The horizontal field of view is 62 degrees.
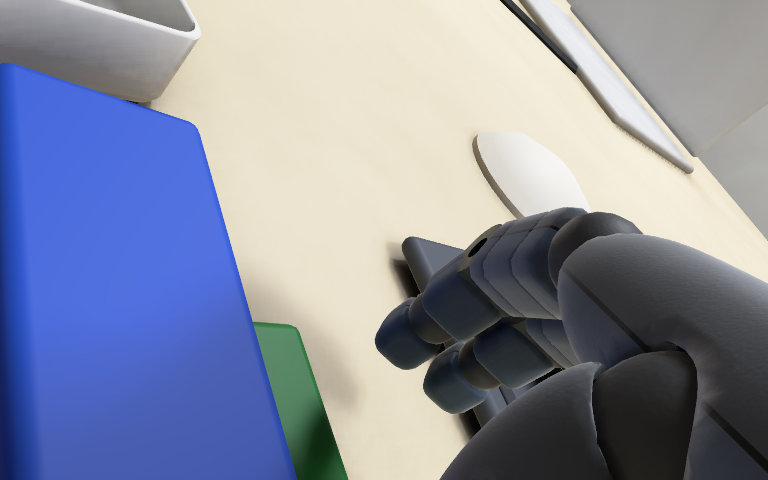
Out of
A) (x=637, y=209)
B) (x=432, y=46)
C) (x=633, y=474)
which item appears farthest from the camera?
(x=637, y=209)

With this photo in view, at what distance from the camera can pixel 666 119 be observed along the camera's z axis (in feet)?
4.104

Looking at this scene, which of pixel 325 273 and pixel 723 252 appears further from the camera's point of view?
pixel 723 252

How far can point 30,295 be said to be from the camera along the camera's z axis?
12.7 cm

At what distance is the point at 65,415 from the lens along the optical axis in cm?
11.7

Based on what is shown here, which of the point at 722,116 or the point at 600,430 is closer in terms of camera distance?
the point at 600,430

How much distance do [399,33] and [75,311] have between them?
1.437 ft

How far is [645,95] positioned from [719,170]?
2.003 metres

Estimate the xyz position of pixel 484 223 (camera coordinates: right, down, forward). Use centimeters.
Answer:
(6.1, -1.0, 38.7)

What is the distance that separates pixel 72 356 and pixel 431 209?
0.243 metres

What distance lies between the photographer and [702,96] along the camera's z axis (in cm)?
121.1

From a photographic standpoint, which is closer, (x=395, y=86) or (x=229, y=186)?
(x=229, y=186)

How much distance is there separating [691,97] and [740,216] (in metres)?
0.358

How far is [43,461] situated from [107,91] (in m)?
0.146

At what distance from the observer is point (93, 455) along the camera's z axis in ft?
0.379

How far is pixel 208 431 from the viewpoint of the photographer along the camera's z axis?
0.134 meters

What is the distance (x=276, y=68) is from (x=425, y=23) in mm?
309

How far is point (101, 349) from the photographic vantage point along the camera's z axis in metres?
0.130

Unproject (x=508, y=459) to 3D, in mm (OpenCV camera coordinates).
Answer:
(14, 25, 72)

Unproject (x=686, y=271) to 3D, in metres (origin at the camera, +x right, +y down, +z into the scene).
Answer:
(0.039, 0.004, 0.083)

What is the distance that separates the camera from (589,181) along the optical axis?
2.117 feet

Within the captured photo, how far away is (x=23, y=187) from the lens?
0.142 meters

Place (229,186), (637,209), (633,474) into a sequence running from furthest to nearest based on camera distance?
(637,209)
(229,186)
(633,474)
